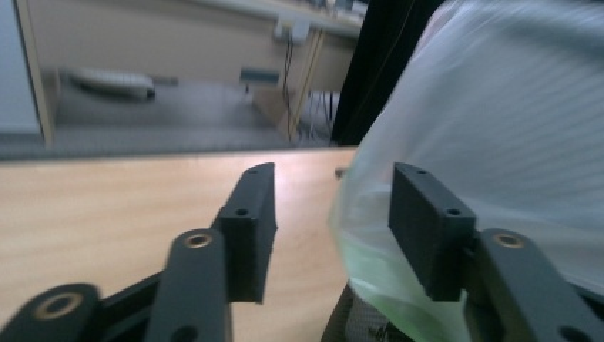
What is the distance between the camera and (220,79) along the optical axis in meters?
1.455

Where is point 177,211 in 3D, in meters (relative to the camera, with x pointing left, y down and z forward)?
(0.141, 0.047, 0.352)

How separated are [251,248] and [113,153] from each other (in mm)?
1470

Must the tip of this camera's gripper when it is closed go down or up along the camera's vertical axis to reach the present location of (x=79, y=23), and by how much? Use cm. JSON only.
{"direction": "up", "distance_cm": 53.2}

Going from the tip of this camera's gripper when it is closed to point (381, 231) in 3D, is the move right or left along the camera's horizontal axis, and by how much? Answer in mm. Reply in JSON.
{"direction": "right", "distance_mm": 24}

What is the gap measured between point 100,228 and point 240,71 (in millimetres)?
1288

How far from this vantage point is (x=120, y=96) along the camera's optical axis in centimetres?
171.3

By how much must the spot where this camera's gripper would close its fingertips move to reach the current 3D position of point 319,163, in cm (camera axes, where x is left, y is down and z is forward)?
(-2.2, -1.9, 43.2)

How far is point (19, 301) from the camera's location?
23.3 centimetres

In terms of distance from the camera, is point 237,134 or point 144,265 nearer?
point 144,265

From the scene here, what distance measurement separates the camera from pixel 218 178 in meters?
0.426

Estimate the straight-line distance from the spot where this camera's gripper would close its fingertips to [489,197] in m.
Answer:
0.067

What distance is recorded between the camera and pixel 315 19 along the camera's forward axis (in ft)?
4.852

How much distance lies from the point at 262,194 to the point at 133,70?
1428 mm

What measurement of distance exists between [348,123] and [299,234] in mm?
1371

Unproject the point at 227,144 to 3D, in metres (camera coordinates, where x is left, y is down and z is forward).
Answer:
(0.390, -0.135, 1.627)

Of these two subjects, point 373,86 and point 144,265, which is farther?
point 373,86

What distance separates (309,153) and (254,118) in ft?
4.823

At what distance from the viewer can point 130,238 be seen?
304 mm

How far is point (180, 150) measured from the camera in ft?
4.809

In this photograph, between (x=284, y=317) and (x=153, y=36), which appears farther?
(x=153, y=36)

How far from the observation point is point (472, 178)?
0.420ft

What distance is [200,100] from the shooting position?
77.38 inches

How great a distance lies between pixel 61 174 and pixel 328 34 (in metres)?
1.457

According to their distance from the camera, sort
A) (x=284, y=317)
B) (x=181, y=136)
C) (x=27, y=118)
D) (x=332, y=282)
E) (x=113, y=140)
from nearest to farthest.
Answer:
1. (x=284, y=317)
2. (x=332, y=282)
3. (x=27, y=118)
4. (x=113, y=140)
5. (x=181, y=136)

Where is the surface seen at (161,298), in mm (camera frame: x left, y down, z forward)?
(23, 22, 51)

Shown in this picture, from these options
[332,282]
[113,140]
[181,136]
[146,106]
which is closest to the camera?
[332,282]
